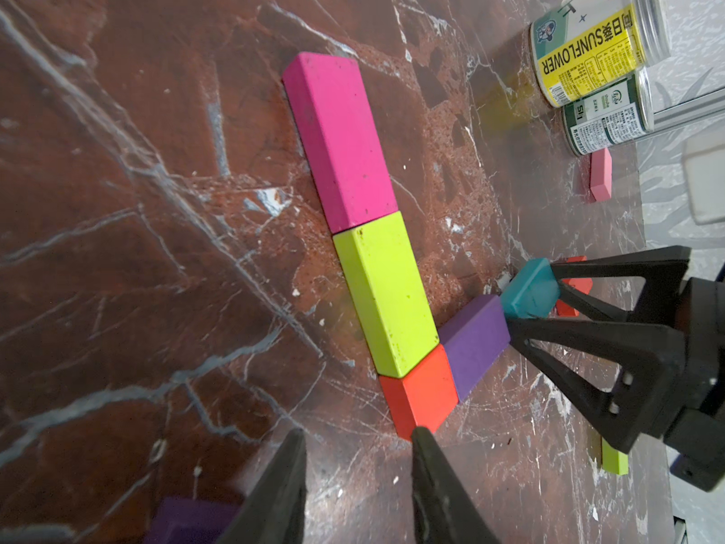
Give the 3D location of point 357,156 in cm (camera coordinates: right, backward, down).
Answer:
(-0.2, -11.9, -4.2)

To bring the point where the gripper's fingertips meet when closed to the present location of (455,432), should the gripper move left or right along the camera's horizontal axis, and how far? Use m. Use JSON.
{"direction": "right", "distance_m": 0.051}

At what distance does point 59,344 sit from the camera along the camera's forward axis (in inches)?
2.85

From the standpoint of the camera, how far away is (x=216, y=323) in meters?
0.095

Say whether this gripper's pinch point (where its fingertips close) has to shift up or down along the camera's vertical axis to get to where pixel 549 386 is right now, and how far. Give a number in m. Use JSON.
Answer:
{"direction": "down", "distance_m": 0.037}

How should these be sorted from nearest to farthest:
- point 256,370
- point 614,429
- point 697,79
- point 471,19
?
point 256,370, point 614,429, point 471,19, point 697,79

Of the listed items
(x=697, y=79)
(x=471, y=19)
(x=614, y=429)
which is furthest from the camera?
(x=697, y=79)

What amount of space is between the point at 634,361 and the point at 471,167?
0.430 feet

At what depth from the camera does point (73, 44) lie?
7.9 cm

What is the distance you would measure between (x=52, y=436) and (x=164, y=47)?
0.104 meters

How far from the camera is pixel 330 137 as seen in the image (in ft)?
0.366

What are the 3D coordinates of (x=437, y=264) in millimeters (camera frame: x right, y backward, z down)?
(41, -169, -4)

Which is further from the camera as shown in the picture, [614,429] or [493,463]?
[493,463]

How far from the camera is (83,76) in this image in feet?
0.262

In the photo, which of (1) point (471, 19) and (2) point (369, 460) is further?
(1) point (471, 19)

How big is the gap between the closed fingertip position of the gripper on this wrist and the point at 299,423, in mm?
26

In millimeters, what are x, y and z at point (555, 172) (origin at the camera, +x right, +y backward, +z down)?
(191, -303, -92)

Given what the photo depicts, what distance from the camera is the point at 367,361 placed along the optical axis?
0.132 metres

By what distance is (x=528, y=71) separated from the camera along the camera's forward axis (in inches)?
11.08

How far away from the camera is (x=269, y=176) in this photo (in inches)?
4.37

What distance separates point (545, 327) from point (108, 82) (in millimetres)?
210

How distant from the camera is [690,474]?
0.474ft

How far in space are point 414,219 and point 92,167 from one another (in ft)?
0.421

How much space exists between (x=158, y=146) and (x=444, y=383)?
5.44 inches

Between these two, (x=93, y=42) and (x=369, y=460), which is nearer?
(x=93, y=42)

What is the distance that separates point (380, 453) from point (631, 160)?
2.357 ft

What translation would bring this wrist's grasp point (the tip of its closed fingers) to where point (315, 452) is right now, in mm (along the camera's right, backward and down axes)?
(-17, -17, 12)
